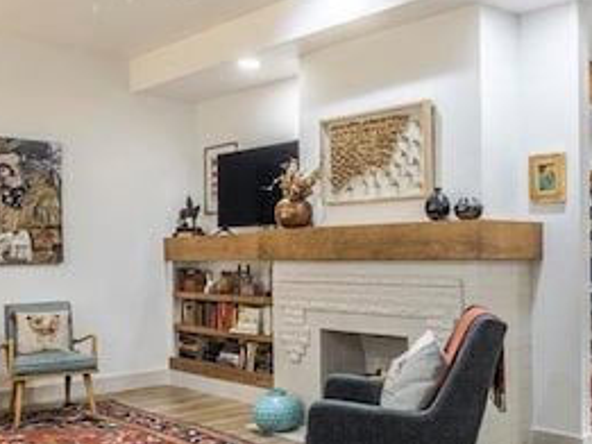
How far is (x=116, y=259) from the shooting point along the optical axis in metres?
6.79

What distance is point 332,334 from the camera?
5100mm

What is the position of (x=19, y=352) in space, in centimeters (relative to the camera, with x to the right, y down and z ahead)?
(-211, 102, 589)

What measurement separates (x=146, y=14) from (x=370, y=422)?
3.86m

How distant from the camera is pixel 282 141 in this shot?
6279 millimetres

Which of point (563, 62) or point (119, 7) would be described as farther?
point (119, 7)

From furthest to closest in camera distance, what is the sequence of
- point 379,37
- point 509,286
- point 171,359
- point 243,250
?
1. point 171,359
2. point 243,250
3. point 379,37
4. point 509,286

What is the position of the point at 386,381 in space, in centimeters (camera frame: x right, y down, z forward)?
(42, 73, 323)

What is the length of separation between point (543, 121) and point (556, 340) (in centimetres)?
133

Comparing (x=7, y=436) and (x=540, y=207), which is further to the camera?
(x=7, y=436)

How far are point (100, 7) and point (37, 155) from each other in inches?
59.6

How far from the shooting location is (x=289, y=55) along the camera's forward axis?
5.56 meters

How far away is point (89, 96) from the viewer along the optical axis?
670 centimetres

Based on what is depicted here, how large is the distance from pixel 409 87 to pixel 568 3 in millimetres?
1087

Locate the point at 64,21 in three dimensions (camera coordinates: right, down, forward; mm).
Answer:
(-1725, -1518, 5854)

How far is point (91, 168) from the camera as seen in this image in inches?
263

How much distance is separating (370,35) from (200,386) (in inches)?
136

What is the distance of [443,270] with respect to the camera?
419cm

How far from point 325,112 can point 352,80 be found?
0.34 metres

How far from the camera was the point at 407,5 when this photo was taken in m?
4.38

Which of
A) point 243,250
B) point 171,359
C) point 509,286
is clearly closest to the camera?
point 509,286

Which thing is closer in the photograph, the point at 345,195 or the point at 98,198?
the point at 345,195

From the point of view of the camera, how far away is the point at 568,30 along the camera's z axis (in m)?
4.21
